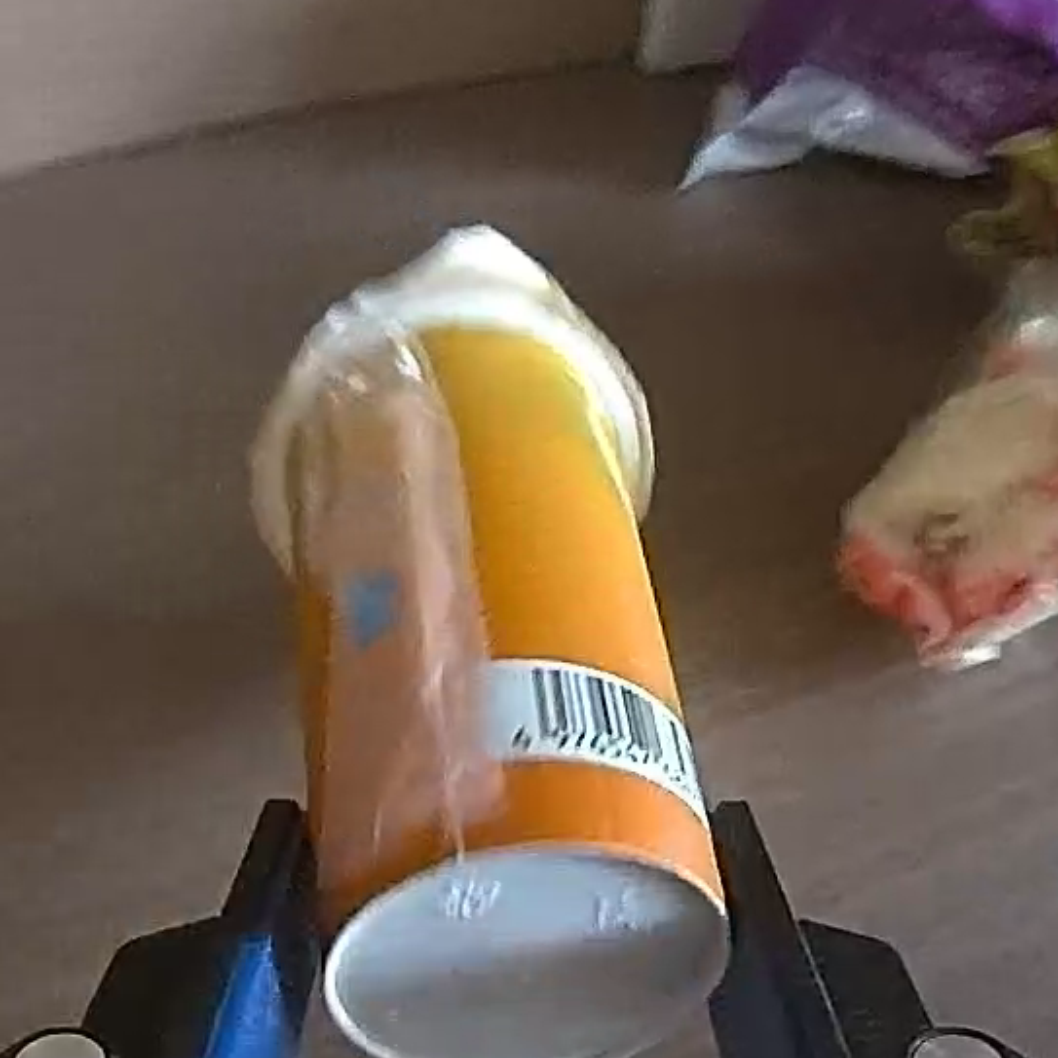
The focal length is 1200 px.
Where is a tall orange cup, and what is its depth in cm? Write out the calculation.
Location: (453, 460)
Edges: (300, 684), (660, 632)
Size in the image = √((660 − 300)² + (684 − 632)²) = 364 px
True size ≈ 3.5 cm
Depth = focal length × true size ÷ size in the image = 1200 × 3.5 ÷ 364 = 11.5 cm
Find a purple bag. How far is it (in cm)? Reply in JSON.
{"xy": [918, 30], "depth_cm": 23.4}
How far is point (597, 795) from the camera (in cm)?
9.5
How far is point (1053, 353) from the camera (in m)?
0.157
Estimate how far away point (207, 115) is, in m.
0.278
